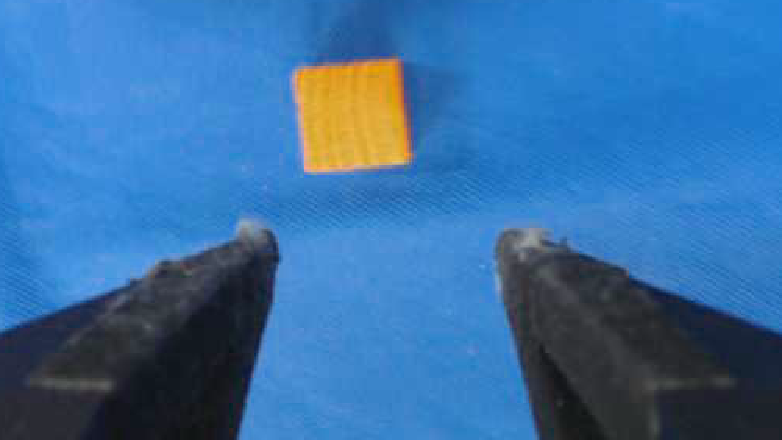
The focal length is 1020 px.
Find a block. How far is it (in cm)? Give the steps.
Pixel: (350, 102)
Edge pixels: (298, 121), (406, 110)
Span in pixels = sqrt((406 - 298)^2 + (121 - 110)^2) = 109 px
Physical span: about 2.5 cm
Distance = focal length * physical span / span in pixels = 1020 * 2.5 / 109 = 23.4 cm
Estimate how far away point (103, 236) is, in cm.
27.1
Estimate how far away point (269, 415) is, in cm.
27.6
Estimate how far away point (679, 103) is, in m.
0.261
